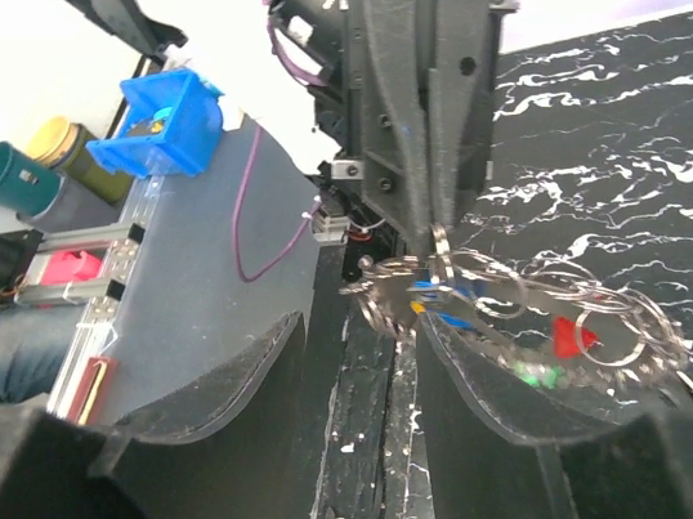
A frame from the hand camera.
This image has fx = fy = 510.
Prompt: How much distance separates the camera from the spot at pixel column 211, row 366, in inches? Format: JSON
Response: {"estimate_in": 27.7}

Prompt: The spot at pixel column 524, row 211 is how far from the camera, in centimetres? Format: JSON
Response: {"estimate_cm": 58.7}

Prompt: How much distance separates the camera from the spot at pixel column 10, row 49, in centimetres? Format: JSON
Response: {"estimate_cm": 215.7}

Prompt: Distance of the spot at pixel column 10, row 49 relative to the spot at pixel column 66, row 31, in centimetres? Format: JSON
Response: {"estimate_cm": 25.9}

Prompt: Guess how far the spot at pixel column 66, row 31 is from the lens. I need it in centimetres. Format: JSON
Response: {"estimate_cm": 231.2}

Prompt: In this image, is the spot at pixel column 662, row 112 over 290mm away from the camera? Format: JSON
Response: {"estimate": true}

